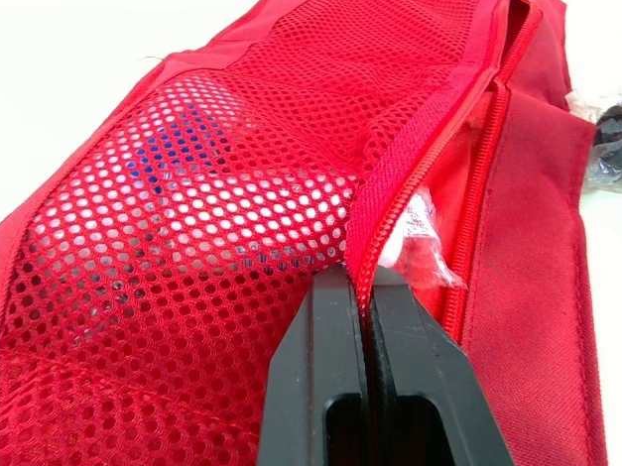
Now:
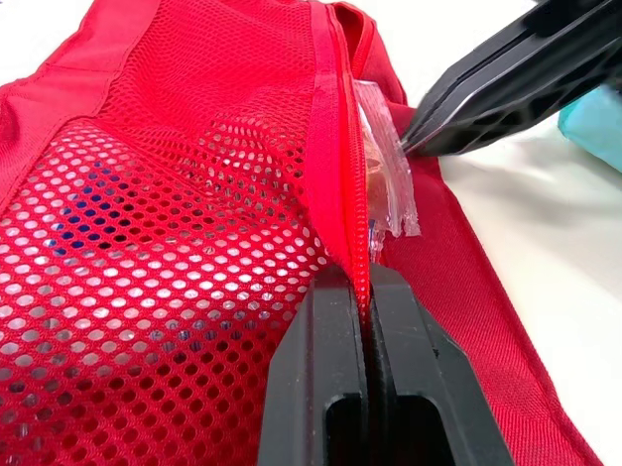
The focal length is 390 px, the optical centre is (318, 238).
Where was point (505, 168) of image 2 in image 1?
out of view
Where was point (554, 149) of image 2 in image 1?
out of view
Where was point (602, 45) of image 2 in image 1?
out of view
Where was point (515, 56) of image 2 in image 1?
out of view
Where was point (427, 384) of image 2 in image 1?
on the gripper
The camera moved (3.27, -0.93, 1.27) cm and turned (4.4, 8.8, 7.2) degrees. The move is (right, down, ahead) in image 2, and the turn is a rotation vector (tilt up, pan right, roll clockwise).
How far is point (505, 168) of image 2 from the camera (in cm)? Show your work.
Match in image 1: out of view, so can't triangulate
Depth by eye ≈ 16.8 cm
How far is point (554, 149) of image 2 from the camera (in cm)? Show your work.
Match in image 1: out of view, so can't triangulate
Depth by eye ≈ 18.0 cm
